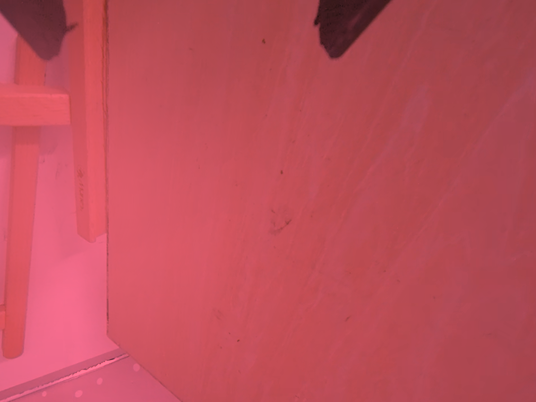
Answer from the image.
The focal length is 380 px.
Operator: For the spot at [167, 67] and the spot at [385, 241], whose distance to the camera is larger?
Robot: the spot at [167, 67]
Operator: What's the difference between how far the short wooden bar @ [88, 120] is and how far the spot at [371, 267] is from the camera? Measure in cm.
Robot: about 5.6 centimetres
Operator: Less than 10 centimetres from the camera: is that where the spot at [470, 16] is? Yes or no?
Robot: no
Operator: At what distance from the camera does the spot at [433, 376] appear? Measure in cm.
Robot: about 19.6 centimetres
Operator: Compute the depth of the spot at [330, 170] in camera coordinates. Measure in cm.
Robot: about 19.8 centimetres
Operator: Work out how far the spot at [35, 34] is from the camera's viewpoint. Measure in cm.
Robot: about 8.0 centimetres
